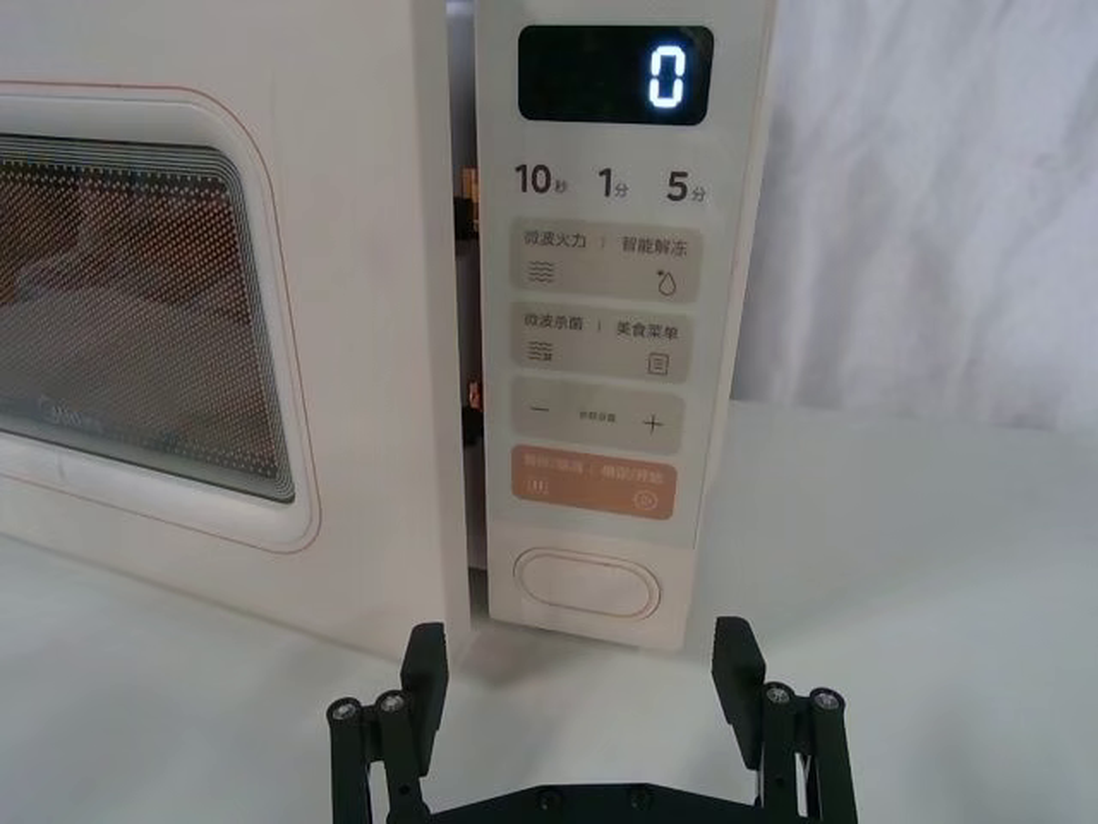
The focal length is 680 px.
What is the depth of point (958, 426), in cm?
48.4
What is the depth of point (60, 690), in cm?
26.2
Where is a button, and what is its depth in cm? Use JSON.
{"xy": [591, 582], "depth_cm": 26.1}
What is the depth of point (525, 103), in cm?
19.1
